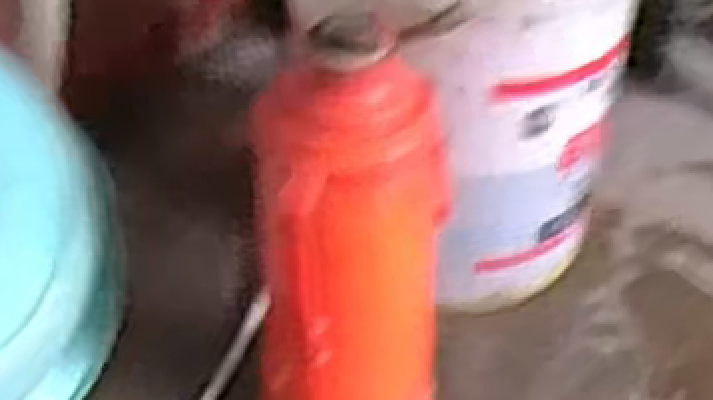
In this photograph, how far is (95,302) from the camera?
1.006 m

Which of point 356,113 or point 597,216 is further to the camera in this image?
point 597,216

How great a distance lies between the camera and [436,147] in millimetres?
874

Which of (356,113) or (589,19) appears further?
(589,19)

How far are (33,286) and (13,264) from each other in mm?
20

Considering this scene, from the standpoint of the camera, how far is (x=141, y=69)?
4.435ft

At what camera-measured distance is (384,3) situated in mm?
935

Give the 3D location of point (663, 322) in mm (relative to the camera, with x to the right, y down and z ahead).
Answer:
(263, 106, 1115)

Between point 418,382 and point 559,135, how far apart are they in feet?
0.726

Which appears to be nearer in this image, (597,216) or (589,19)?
(589,19)

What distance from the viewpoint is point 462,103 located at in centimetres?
100.2

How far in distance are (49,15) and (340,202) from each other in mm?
321

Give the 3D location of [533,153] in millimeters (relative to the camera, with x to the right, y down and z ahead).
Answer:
(139, -36, 1029)

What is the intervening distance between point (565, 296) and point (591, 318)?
1.70 inches

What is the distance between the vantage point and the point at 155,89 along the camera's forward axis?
1.374 metres

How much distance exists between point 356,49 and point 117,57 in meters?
0.556

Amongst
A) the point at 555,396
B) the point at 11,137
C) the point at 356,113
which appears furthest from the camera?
the point at 555,396

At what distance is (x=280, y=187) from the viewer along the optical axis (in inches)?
33.98

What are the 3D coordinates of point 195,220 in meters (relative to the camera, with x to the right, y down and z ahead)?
(-0.167, 0.021, 1.420)

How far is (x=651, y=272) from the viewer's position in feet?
3.848

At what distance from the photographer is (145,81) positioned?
1360mm

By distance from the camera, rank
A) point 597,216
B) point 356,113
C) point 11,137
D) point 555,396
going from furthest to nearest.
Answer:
1. point 597,216
2. point 555,396
3. point 11,137
4. point 356,113

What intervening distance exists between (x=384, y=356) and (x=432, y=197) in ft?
0.454
